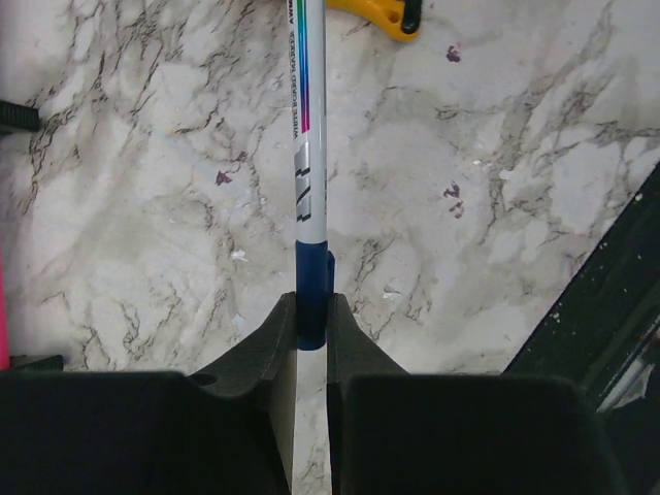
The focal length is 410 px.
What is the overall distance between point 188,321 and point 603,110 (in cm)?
28.1

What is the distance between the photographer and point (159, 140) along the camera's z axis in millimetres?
234

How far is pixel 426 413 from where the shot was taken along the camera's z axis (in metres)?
0.032

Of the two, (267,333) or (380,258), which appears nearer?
(267,333)

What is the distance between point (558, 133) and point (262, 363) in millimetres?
236

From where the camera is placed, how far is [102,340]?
0.798ft

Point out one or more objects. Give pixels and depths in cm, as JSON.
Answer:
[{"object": "glossy white plastic whiteboard marker", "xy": [310, 124], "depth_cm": 11.8}]

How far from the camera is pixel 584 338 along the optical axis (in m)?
0.253

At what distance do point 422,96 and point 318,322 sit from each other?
16.0 centimetres

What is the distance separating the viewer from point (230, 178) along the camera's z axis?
0.778 ft

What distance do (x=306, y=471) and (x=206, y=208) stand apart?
176 mm

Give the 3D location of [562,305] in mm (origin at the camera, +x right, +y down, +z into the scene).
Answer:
(143, 33, 251)

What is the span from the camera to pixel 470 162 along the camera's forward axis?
0.240 m

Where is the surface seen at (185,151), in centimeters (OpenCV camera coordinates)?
(-8.7, -5.9, 23.5)

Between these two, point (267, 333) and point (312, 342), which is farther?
point (312, 342)

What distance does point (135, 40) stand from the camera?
0.749 ft

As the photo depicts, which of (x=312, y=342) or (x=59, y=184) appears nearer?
(x=312, y=342)

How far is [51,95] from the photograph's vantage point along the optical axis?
9.03 inches
